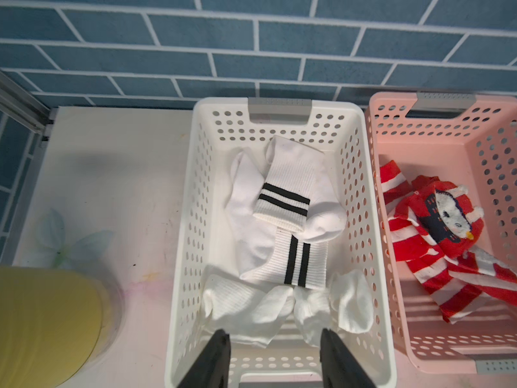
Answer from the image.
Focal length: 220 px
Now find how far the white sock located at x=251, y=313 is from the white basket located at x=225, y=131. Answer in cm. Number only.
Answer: 22.9
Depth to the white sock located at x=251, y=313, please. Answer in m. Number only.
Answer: 0.265
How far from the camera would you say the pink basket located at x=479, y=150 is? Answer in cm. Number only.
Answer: 33.8
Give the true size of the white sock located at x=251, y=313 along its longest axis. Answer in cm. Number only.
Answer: 10.1
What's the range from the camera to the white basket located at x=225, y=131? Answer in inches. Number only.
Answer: 12.1
